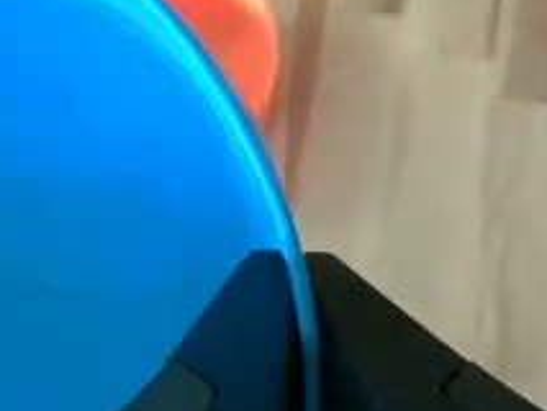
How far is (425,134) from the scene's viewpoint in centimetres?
42.1

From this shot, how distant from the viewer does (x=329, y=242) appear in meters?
0.42

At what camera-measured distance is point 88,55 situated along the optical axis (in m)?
0.13

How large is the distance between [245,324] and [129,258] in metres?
0.06

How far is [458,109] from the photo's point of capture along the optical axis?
0.42 m

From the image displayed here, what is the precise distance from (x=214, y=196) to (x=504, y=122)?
309 mm

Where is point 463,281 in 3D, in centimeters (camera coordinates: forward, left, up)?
(40.2, -8.9, -3.5)

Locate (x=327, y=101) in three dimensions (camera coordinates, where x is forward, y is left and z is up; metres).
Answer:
(0.441, -0.028, 0.055)

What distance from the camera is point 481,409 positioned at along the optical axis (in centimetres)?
6.8

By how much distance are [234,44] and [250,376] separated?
396 millimetres

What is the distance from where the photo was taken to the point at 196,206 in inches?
5.16

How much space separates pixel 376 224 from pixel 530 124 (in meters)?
0.09

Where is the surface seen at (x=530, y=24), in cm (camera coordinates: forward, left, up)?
(41.7, -12.8, 9.1)

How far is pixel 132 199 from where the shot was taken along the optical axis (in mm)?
134

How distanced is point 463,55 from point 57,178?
0.33 metres

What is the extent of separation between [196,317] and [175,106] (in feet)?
0.11

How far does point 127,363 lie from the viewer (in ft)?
0.46

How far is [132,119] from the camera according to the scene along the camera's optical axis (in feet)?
0.43

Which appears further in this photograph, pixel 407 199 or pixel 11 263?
pixel 407 199

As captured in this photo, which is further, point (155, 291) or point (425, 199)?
point (425, 199)
